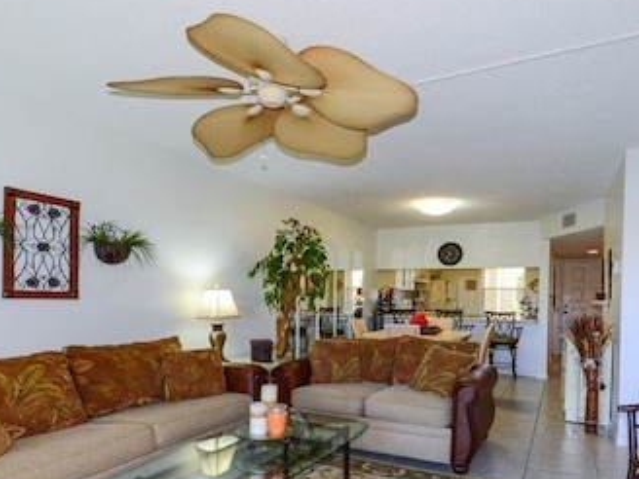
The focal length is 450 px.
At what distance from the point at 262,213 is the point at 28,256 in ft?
8.55

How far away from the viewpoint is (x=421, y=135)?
12.1 ft

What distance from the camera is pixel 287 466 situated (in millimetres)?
2142

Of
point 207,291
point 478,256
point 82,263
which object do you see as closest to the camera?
point 82,263

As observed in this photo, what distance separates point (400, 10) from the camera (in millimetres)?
2115

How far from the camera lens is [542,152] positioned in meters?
4.01

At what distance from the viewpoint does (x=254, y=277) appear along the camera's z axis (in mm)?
5191

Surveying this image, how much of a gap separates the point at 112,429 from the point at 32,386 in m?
0.52

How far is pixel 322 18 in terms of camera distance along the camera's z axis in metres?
2.20

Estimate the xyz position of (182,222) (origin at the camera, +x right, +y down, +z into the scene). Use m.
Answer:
(-1.25, -0.11, 4.36)

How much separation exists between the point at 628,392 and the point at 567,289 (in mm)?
5933

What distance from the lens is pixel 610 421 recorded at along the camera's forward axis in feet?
13.2

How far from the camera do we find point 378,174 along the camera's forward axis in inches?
190

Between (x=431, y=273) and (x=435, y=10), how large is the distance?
22.2ft

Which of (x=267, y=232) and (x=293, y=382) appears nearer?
(x=293, y=382)

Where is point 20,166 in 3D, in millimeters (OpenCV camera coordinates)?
(-1955, -447, 3207)

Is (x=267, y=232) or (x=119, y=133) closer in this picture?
(x=119, y=133)

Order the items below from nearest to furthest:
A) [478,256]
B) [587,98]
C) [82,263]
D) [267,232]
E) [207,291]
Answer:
[587,98] < [82,263] < [207,291] < [267,232] < [478,256]

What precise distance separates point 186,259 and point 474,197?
11.7 feet

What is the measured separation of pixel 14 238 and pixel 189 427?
169cm

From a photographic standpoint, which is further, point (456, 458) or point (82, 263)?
point (82, 263)

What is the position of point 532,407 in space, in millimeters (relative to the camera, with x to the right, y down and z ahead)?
(2489, 1973, 4897)

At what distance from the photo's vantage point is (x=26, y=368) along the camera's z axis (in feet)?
8.81
